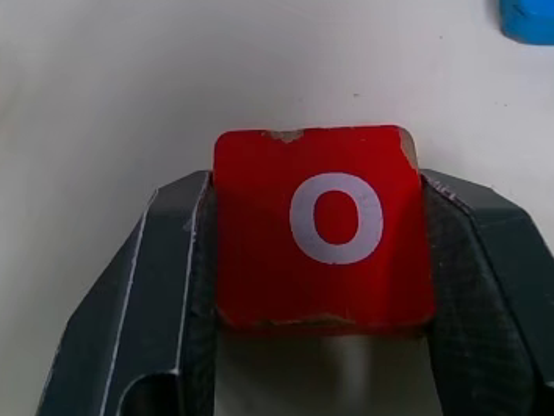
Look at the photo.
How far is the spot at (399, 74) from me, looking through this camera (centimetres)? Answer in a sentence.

Seen from the camera, the spot at (399, 74) lies at a depth of 12.3 centimetres.

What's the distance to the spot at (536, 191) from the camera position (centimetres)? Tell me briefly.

The spot at (536, 191) sits 11.6 centimetres from the camera.

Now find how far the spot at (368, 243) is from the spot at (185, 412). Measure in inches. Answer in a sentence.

The vector from the spot at (185, 412) to the spot at (368, 243) has a length of 1.6 inches.

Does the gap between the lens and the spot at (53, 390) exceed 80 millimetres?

No

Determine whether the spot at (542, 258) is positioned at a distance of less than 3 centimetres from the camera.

No

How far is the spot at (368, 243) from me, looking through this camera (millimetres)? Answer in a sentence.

The spot at (368, 243) appears at a camera distance of 95 millimetres.

